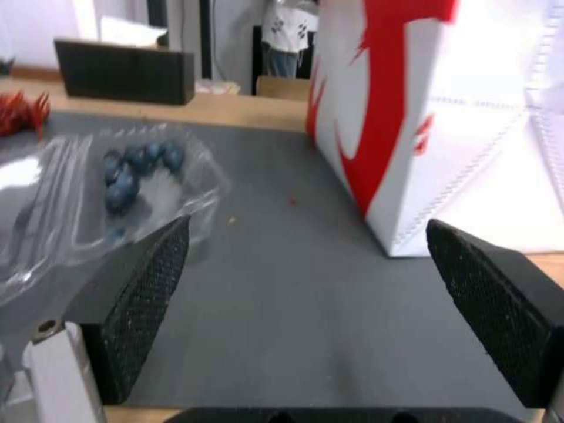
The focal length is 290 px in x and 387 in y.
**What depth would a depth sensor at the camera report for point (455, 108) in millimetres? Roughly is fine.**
195

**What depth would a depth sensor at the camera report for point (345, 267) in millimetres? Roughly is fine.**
220

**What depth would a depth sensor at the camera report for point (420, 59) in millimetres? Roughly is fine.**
190

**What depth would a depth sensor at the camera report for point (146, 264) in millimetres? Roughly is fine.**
86

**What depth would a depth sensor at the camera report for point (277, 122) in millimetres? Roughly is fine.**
526

